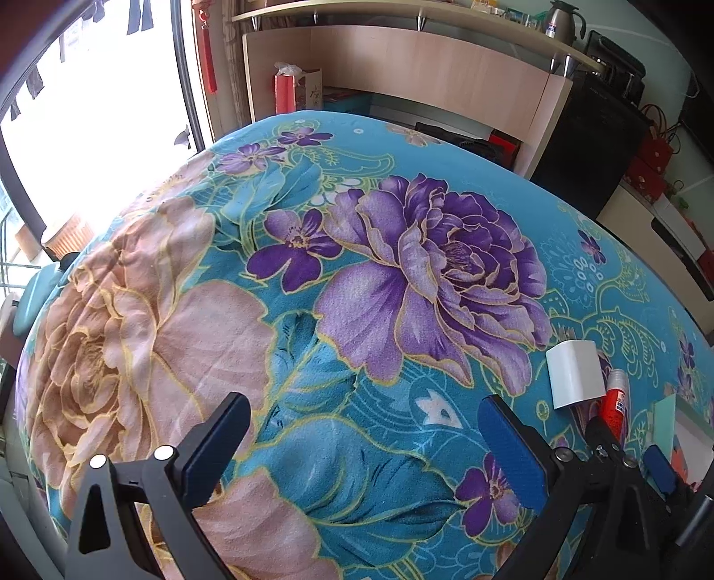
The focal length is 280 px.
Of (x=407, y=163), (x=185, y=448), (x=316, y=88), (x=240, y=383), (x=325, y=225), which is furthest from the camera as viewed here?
(x=316, y=88)

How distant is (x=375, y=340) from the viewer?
160 millimetres

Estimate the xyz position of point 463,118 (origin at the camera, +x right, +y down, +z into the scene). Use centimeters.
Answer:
(53.9, -104.3, 110.8)

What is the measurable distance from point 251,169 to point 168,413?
0.237 metres

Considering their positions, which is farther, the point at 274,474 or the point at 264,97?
the point at 264,97

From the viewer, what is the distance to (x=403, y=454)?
12.8 centimetres

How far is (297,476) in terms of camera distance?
0.117m

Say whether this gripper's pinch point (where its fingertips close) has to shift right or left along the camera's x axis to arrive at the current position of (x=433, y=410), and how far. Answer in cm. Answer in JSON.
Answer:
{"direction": "right", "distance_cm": 4.0}

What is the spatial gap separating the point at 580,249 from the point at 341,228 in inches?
9.89

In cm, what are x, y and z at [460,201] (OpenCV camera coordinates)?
(9.5, -10.9, 23.7)

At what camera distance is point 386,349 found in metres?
0.157

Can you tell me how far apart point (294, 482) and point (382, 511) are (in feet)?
0.151

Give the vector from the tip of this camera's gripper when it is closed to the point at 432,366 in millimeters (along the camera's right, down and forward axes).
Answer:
(41, -5, 24)

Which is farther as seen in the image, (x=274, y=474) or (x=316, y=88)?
(x=316, y=88)

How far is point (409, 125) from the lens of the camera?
1.283m

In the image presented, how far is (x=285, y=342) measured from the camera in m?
0.155

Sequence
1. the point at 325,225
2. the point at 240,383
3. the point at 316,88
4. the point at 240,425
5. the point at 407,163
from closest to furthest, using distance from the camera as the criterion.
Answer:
the point at 240,425, the point at 240,383, the point at 325,225, the point at 407,163, the point at 316,88

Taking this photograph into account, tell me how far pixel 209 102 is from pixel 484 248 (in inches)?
55.68

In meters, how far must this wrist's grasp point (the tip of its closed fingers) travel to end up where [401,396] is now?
0.028

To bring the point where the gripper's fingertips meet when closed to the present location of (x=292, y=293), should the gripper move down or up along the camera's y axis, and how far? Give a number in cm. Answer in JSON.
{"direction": "up", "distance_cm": 4.8}

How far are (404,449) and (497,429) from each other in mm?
56

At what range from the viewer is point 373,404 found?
0.141 m

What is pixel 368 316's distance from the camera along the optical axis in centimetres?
16.8

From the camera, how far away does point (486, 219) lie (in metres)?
0.227

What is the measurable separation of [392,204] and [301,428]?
18.8cm

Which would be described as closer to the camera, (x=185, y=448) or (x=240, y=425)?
(x=185, y=448)

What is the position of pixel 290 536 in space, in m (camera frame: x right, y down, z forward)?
(-0.036, 0.110, 0.100)
